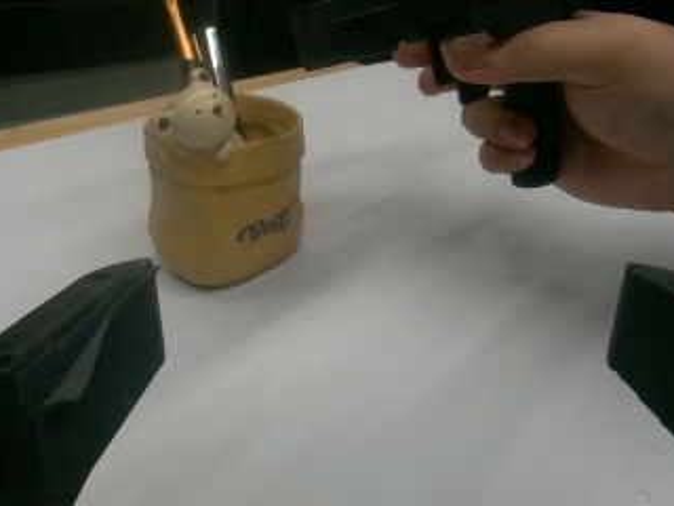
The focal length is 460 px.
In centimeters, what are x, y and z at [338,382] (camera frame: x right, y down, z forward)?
(0.0, 5.6, 19.9)

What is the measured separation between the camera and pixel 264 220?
9.04 inches

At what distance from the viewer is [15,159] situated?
1.117ft

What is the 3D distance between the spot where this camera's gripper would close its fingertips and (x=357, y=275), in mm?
146

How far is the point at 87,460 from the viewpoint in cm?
6.8

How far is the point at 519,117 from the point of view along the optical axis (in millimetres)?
218

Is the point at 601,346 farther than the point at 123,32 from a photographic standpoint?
No

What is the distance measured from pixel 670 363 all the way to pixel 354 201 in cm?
26.0

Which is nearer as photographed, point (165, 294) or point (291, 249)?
point (165, 294)

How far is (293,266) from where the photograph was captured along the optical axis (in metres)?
0.262

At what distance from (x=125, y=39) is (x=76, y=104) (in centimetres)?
28.4

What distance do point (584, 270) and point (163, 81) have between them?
5.912ft

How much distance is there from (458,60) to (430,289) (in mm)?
118

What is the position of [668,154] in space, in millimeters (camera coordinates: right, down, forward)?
(148, -44, 201)

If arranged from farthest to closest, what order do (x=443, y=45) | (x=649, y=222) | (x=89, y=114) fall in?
(x=89, y=114), (x=649, y=222), (x=443, y=45)

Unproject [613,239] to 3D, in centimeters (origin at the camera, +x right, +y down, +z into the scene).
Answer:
(18.9, -0.9, 30.9)

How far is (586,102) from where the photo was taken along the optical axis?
0.643ft

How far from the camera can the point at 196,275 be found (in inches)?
9.12

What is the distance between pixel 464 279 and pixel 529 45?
0.129m

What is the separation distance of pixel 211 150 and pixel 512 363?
0.551ft

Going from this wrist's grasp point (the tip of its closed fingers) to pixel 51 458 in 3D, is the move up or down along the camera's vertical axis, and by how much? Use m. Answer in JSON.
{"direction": "down", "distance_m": 0.020}

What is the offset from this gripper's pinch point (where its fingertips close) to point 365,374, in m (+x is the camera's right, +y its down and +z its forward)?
(0.002, 0.046, 0.090)

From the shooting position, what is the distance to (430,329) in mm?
229

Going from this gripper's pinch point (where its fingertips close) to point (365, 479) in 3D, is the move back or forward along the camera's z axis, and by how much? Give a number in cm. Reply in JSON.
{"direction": "forward", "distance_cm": 5.2}

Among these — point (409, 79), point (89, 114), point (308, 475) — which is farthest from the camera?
point (409, 79)

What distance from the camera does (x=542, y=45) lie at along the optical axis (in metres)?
0.178

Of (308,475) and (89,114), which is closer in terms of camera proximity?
(308,475)
